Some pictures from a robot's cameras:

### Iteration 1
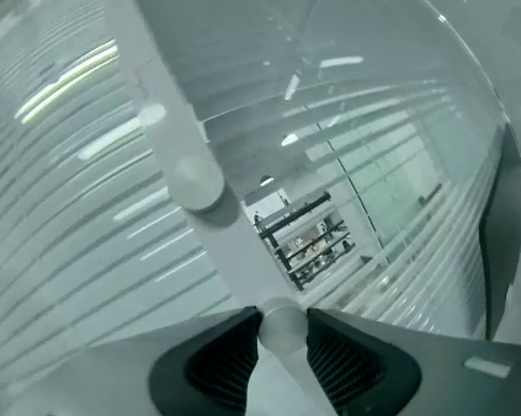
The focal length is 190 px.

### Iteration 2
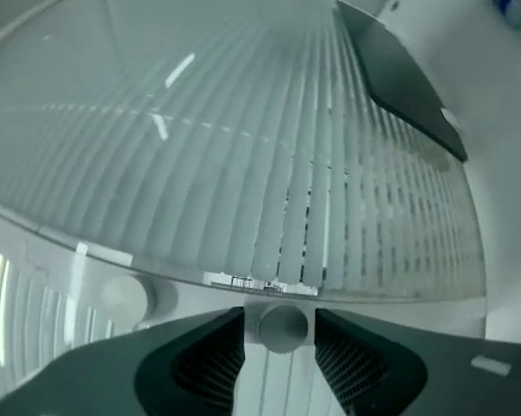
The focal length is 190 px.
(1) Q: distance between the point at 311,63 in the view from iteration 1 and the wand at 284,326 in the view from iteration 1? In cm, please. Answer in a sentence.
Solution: The distance is about 23.6 centimetres.
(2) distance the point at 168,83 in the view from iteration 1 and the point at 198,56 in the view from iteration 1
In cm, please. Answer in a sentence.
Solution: I get 5.3 centimetres.
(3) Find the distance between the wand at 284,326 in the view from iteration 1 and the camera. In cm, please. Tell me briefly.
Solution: About 9.4 centimetres.
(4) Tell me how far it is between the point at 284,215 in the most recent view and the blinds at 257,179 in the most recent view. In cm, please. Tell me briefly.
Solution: Straight line: 4.1 centimetres.
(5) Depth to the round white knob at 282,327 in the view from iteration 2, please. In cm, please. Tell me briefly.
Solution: About 9.6 centimetres.
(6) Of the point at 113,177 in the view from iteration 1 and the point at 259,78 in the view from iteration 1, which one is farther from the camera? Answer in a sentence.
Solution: The farther one is the point at 259,78 in the view from iteration 1.
